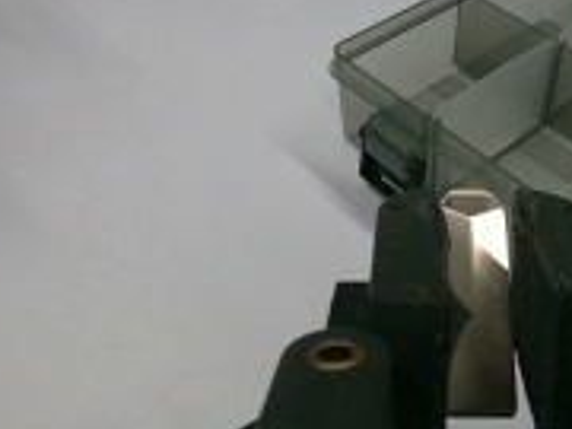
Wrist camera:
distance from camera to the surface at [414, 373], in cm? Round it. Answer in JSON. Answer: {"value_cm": 7}
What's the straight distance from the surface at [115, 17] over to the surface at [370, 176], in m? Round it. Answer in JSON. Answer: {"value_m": 0.16}
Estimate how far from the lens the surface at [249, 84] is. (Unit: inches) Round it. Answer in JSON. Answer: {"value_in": 12}
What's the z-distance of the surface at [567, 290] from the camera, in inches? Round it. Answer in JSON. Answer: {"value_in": 3}
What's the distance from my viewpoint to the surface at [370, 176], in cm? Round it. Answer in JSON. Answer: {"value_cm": 24}
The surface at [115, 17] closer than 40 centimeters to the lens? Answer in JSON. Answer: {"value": true}
